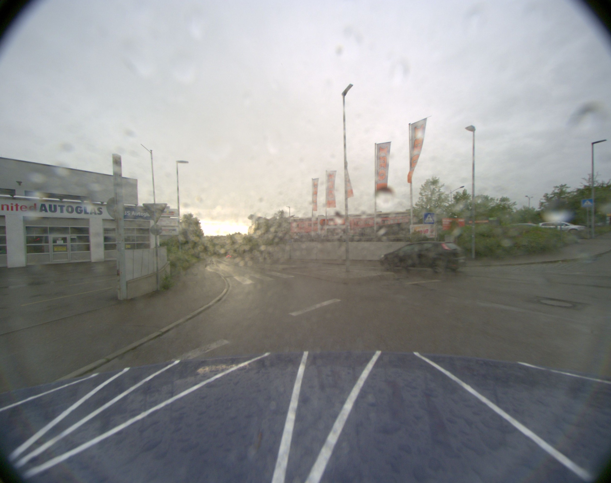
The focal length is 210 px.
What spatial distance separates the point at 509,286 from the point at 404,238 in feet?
32.8

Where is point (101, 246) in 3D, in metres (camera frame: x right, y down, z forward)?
(-16.62, 0.23, 17.38)

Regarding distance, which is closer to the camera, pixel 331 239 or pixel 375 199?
pixel 375 199

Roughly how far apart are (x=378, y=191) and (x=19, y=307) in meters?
20.0

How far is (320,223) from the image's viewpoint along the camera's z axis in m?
67.5

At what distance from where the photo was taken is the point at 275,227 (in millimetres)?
44698

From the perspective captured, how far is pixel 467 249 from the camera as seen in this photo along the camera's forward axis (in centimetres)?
986

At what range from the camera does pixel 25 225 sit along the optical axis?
1488cm

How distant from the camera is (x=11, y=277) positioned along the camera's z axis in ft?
38.9

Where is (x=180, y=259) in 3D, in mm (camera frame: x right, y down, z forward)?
(-9999, 1223, 17012)

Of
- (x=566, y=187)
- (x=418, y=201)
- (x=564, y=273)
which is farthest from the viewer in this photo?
(x=566, y=187)

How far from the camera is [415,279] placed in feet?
28.8

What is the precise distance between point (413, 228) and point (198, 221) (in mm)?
65161

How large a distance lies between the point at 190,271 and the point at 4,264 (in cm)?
1100

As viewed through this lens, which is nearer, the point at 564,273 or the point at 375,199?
the point at 564,273

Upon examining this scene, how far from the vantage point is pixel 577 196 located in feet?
68.0

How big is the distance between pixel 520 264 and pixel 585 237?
14.5 m

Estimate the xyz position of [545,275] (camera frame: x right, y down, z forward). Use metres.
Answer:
(9.08, 1.22, 8.17)

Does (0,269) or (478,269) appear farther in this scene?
(0,269)

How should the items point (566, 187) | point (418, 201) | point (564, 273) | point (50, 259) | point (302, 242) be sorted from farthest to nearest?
point (566, 187), point (418, 201), point (302, 242), point (50, 259), point (564, 273)

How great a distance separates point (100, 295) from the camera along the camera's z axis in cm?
674

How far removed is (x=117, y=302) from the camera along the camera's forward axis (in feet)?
18.9

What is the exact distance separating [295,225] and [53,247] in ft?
201
